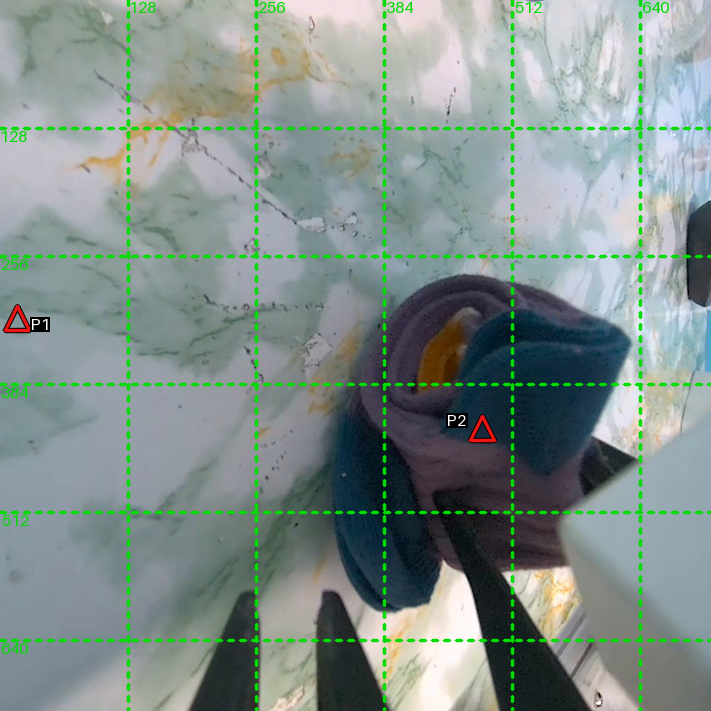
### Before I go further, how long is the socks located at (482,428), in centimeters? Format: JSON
{"result_cm": 9.9}

